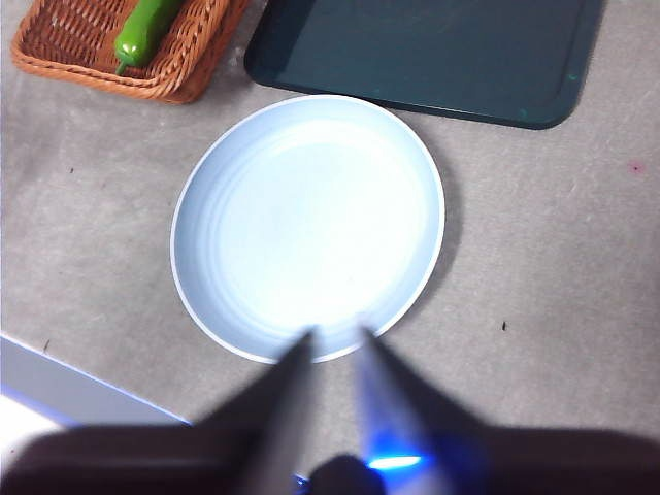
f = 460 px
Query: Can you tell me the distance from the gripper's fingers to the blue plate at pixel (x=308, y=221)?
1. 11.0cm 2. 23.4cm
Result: 2. 23.4cm
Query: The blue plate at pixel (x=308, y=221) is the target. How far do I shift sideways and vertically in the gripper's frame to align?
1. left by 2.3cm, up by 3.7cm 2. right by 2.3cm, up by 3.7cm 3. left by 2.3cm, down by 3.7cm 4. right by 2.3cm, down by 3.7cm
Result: 3. left by 2.3cm, down by 3.7cm
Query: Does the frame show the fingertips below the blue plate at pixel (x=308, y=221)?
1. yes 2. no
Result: 1. yes
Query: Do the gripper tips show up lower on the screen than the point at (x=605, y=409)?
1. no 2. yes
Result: 1. no
